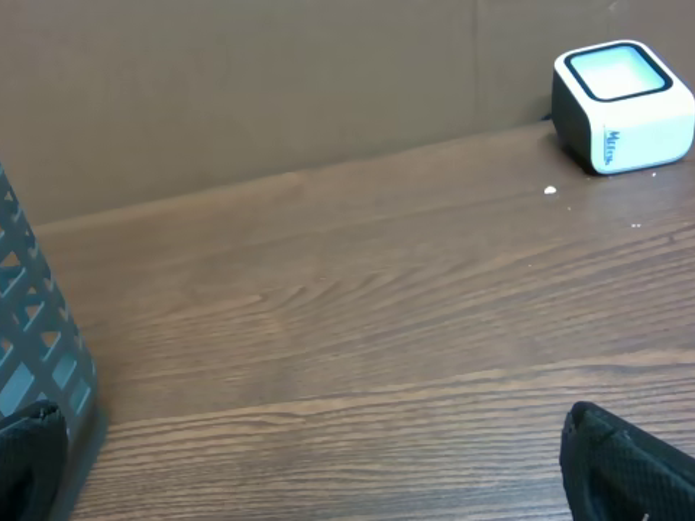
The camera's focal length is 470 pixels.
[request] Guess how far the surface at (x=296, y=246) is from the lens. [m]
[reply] I'd estimate 0.459 m.
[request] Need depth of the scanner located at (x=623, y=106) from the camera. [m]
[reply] It's roughly 0.436 m from the lens.
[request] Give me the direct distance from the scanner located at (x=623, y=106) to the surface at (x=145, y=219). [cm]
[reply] Estimated: 52.7 cm.
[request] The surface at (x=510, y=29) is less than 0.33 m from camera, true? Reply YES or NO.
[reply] NO
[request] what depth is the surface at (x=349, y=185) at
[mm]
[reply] It's about 547 mm away.
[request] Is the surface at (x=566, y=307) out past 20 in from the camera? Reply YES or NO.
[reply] NO
